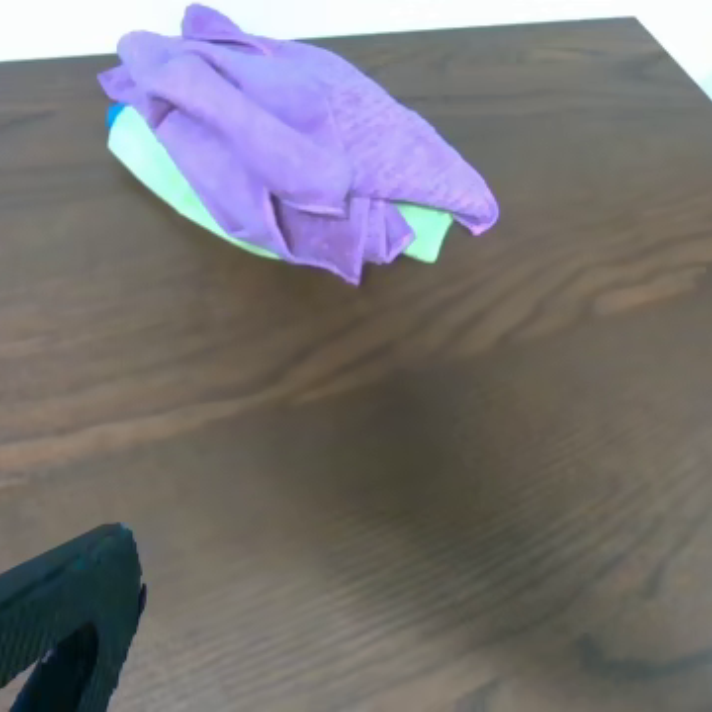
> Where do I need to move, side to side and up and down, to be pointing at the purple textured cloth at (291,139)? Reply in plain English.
0.092 meters to the left and 0.030 meters up should do it.
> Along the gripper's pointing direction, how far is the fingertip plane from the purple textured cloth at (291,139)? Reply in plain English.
Something like 0.314 meters.
